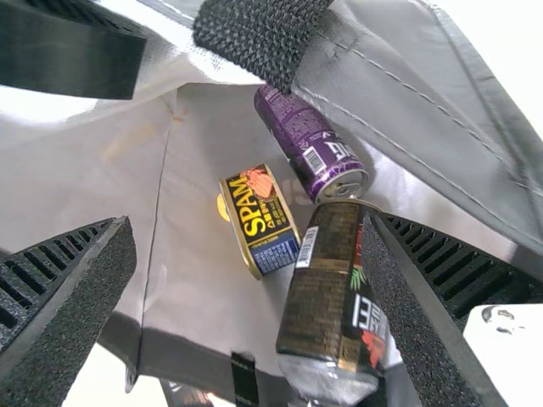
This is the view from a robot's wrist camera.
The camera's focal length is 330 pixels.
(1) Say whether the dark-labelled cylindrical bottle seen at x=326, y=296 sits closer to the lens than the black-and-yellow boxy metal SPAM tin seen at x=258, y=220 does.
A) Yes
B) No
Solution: A
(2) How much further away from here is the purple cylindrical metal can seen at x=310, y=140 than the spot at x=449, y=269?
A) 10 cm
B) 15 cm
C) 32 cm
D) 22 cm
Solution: D
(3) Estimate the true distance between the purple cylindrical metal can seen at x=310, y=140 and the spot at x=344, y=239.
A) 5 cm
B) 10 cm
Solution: B
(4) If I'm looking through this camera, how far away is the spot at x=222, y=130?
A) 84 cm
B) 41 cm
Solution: B
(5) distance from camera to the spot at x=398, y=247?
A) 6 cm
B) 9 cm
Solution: B
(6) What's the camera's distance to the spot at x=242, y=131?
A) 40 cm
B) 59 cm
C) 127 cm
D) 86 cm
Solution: A
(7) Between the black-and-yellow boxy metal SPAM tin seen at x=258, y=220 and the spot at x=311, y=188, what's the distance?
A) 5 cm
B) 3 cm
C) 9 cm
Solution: A
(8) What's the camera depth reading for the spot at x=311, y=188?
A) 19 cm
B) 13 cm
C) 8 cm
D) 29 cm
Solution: D
